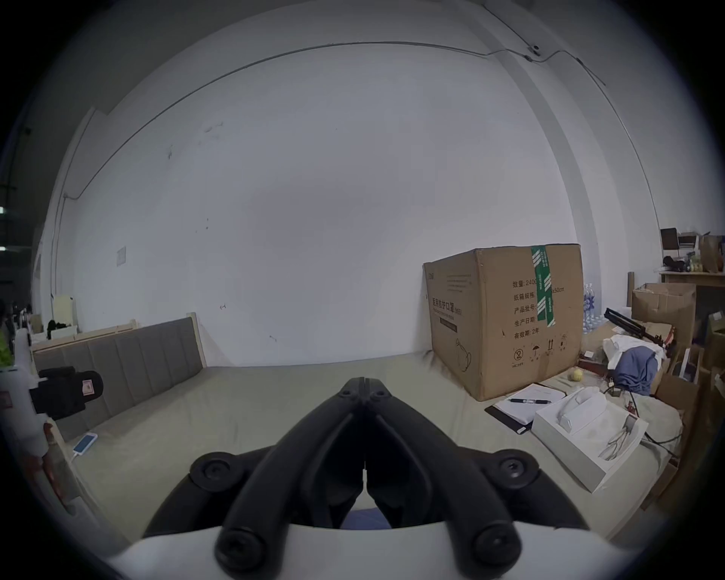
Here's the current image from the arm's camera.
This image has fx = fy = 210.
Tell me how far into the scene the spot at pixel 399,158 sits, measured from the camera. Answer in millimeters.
About 1153 millimeters.
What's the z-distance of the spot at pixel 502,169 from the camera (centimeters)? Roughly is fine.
About 115 centimeters.
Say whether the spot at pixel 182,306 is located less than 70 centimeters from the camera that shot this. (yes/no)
No.
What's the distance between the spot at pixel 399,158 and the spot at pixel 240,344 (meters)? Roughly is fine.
About 1.53 meters.
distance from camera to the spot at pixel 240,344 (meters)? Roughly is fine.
About 1.19 meters.
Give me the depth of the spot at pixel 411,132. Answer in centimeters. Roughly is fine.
About 114 centimeters.
